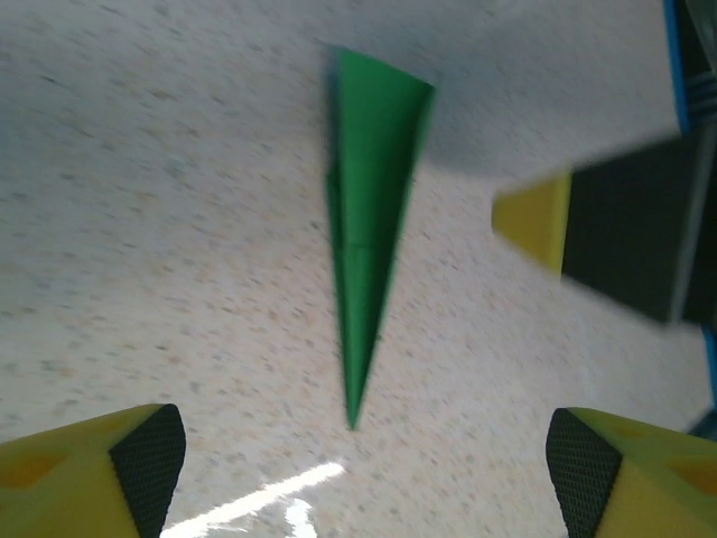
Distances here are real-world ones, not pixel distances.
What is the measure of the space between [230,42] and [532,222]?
0.165 metres

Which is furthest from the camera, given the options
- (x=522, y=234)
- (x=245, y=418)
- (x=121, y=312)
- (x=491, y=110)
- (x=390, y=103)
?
(x=491, y=110)

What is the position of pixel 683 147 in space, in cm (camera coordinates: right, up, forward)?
(8.9, 3.3, 11.8)

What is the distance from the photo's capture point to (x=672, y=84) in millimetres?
576

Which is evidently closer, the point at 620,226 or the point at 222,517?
the point at 620,226

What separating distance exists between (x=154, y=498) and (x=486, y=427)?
259 millimetres

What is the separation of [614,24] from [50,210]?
22.38 inches

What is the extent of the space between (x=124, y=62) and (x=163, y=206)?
6.2 cm

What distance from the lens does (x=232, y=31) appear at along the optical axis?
210 millimetres

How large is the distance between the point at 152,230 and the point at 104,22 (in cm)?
8.7

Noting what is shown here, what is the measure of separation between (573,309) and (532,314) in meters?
0.062

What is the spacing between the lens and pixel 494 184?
0.325m

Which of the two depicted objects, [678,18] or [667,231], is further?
[678,18]

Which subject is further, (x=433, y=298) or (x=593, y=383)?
(x=593, y=383)

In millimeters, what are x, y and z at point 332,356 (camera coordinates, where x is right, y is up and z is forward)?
(-14, -46, 229)

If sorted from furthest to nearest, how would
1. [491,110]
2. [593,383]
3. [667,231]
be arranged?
[593,383]
[491,110]
[667,231]

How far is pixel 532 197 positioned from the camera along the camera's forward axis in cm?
14.7

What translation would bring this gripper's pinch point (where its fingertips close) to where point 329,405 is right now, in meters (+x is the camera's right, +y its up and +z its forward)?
(-0.016, -0.037, 0.133)

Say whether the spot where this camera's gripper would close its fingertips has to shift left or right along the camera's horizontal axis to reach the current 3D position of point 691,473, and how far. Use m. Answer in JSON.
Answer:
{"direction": "right", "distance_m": 0.052}

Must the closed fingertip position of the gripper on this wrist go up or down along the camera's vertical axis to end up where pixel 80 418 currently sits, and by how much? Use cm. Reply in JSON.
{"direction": "down", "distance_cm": 2.2}

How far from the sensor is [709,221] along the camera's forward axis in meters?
0.123

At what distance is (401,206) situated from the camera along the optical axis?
0.259 m

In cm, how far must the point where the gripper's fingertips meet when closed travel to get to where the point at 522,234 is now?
9.4

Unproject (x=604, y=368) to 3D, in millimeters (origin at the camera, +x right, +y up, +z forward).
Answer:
(230, -93, 404)

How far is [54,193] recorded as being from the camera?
0.162 metres

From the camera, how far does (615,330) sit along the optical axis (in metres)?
0.423

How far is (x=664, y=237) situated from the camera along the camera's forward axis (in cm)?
12.4
